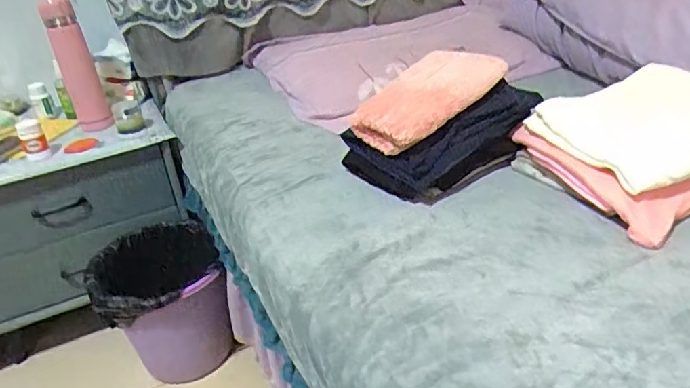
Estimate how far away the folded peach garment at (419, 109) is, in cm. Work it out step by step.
Edge pixels: (366, 143), (488, 54)
Real span ≈ 22.7 cm
Span in the image = √((488 - 366)² + (143 - 54)²) = 151 px
Focal length ≈ 530 px
Depth = focal length · real span / span in the image = 530 · 22.7 / 151 = 79.7 cm
